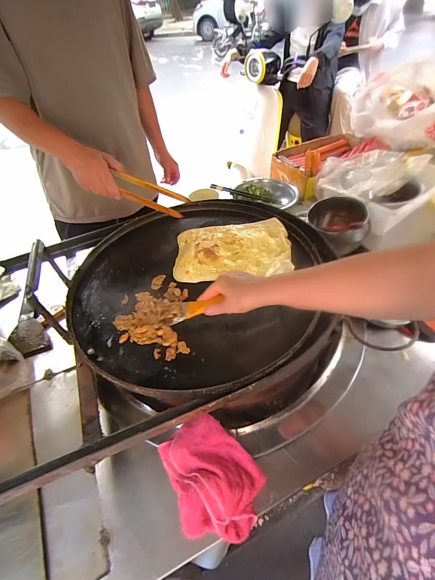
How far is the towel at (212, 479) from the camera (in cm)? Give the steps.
Opposite edges: (205, 414), (205, 535)
Physical size ≈ 18.5 cm
Size in the image = 535 − 414 = 121 px
Focal length ≈ 290 px
Distance from the camera = focal length × physical size / size in the image = 290 × 18.5 / 121 = 44.3 cm
